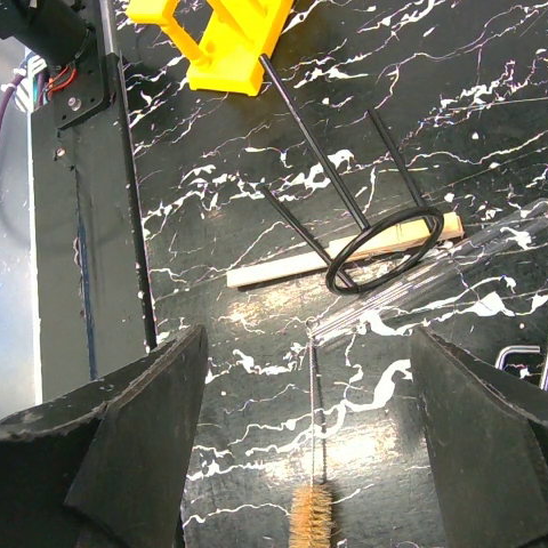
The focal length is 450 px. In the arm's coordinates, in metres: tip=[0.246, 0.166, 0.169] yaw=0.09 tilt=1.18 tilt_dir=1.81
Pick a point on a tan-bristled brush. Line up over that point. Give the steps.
Tan-bristled brush: at (312, 524)
Where the gripper would land: (393, 372)
Error right in the picture: about -0.051 m
Error up in the picture: about -0.092 m
Picture right, in the arm's axes = (cos(yaw), sin(yaw)) = (cos(0.09), sin(0.09)) = (0.996, 0.090)
Picture up, in the arm's axes = (-sin(yaw), cos(yaw)) = (-0.090, 0.996)
Move = error right * picture right + error up * picture up = -0.051 * (0.996, 0.090) + (-0.092) * (-0.090, 0.996) = (-0.043, -0.096) m
Target = tip + move = (0.246, 0.166) + (-0.043, -0.096) = (0.203, 0.070) m
Distance to move = sqrt((-0.043)^2 + (-0.096)^2) = 0.105 m
Already lined up (within 0.02 m)? 0.105 >= 0.02, so no
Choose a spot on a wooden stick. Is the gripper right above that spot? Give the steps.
Wooden stick: at (403, 236)
Where the gripper would land: (393, 372)
Error right in the picture: about 0.015 m
Error up in the picture: about 0.087 m
Picture right, in the arm's axes = (cos(yaw), sin(yaw)) = (cos(0.09), sin(0.09)) = (0.996, 0.090)
Picture up, in the arm's axes = (-sin(yaw), cos(yaw)) = (-0.090, 0.996)
Move = error right * picture right + error up * picture up = 0.015 * (0.996, 0.090) + 0.087 * (-0.090, 0.996) = (0.007, 0.088) m
Target = tip + move = (0.246, 0.166) + (0.007, 0.088) = (0.253, 0.254) m
Distance to move = sqrt(0.007^2 + 0.088^2) = 0.088 m
Lined up (within 0.02 m)? 0.088 >= 0.02, so no
